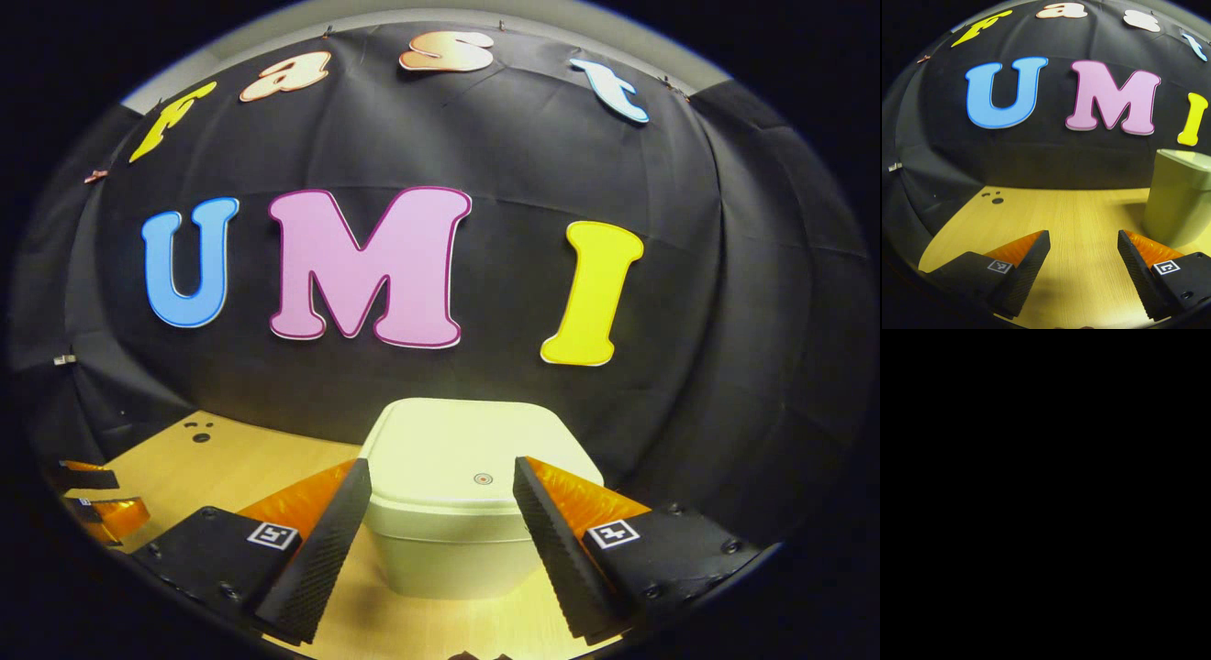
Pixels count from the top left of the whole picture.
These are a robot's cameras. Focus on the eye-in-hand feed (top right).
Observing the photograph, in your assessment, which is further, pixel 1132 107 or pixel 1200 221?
pixel 1132 107

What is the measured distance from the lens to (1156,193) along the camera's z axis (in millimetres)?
311

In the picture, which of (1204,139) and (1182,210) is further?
(1204,139)

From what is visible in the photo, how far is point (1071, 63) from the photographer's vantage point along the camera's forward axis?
410 millimetres

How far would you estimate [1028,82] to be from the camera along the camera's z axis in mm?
456

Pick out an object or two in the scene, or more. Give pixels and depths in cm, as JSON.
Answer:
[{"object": "pale wooden table", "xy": [1072, 214], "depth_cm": 50.9}]

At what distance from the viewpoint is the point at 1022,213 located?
1.744 ft

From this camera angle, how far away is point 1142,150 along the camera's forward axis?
0.501 metres

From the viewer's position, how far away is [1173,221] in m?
0.217

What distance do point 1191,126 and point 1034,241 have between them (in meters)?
0.773

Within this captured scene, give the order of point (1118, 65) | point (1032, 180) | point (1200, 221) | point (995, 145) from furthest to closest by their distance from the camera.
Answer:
point (1032, 180)
point (995, 145)
point (1118, 65)
point (1200, 221)

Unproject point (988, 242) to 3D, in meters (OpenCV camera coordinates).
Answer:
(-0.199, 0.264, 0.372)

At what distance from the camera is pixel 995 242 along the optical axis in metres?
0.377

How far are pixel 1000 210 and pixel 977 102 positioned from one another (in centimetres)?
49.2

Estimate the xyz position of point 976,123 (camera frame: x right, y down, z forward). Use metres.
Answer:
(-0.296, -0.185, 0.532)

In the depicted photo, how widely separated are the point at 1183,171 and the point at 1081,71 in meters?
0.481

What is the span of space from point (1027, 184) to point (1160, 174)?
53.9 cm

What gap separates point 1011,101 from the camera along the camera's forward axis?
490 mm
